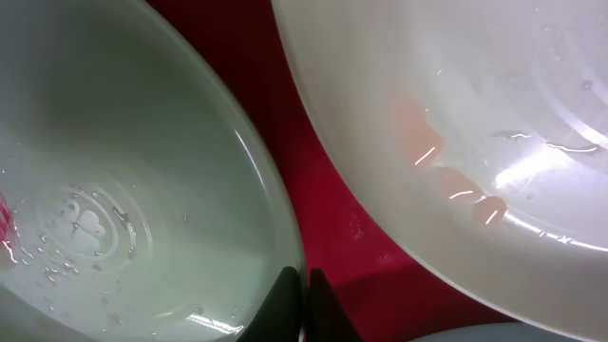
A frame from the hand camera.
Along the viewing direction, how far away is pixel (281, 278)? Answer in mm. -> 83
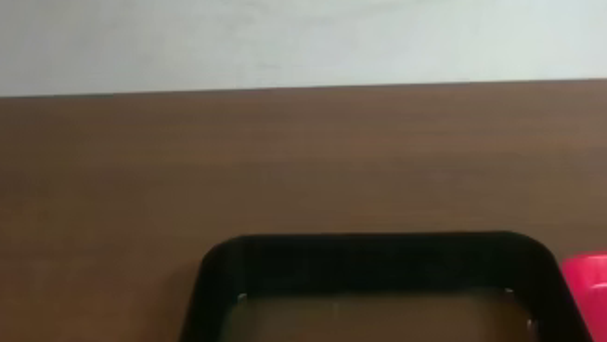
Along the viewing direction, how far away is pixel (431, 47)? Answer in mm. -> 604
